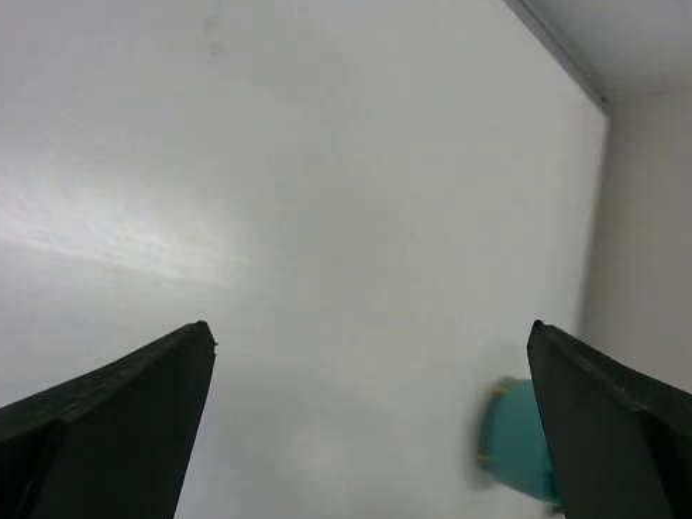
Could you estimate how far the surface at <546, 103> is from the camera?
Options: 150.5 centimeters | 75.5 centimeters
75.5 centimeters
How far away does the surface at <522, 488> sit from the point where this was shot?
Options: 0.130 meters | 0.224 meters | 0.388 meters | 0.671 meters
0.671 meters
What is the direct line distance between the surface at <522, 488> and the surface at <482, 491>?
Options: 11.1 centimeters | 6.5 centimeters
6.5 centimeters
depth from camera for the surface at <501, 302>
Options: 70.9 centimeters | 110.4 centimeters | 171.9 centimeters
70.9 centimeters
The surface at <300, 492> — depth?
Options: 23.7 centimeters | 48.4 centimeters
48.4 centimeters
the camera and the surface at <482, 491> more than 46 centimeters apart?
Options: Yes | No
Yes
